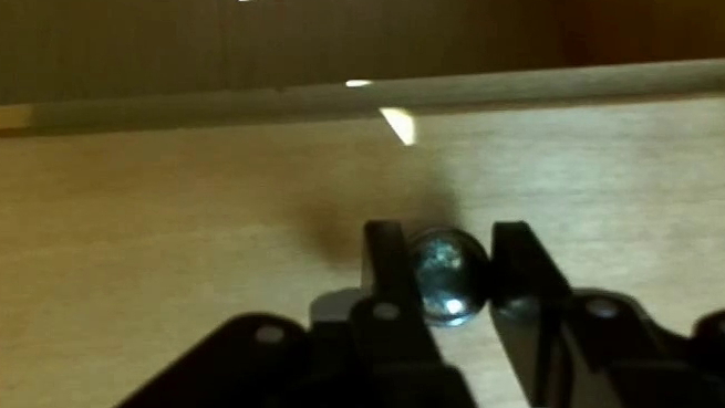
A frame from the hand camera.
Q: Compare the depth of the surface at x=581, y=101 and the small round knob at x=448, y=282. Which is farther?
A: surface at x=581, y=101
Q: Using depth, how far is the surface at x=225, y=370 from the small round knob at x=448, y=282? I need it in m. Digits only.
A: 0.077
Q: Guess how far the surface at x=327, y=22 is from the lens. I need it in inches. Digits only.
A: 14.2
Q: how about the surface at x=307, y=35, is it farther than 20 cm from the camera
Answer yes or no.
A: Yes.
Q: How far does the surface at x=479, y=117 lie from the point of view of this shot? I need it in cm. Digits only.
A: 19.8
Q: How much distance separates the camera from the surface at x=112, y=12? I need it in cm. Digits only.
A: 35.4
